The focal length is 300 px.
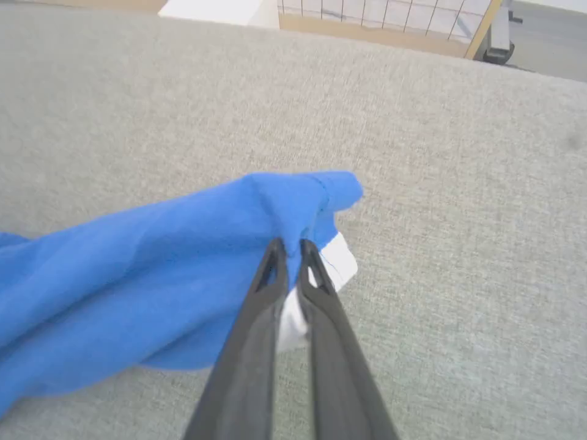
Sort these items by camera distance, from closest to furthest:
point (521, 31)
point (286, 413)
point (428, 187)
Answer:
1. point (286, 413)
2. point (428, 187)
3. point (521, 31)

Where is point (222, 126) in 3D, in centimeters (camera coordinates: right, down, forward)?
(-5.0, -6.7, 21.3)

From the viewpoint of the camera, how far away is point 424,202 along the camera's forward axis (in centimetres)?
18.4

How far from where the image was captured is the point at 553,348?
0.15 m

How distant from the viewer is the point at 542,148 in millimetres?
201

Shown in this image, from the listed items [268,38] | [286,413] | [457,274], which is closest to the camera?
[286,413]

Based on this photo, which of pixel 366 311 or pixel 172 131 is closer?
pixel 366 311

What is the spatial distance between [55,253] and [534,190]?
0.896 ft

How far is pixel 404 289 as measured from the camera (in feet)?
0.54

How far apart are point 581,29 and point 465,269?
3.097ft

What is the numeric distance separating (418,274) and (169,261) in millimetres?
129

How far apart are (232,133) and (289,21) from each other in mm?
686

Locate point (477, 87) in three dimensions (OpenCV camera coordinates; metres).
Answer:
(0.137, -0.099, 0.227)

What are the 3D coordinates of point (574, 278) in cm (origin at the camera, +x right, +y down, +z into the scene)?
(15.1, 3.1, 16.4)

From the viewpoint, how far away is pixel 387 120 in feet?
0.69

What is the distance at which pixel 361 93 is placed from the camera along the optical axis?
0.22m

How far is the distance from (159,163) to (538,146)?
252 millimetres

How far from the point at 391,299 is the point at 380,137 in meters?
0.11

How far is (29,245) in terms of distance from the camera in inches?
6.07

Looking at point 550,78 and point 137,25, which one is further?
point 137,25

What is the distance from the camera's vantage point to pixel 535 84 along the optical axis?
0.23 meters

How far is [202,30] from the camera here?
267mm

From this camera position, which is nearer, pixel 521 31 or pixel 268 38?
pixel 268 38
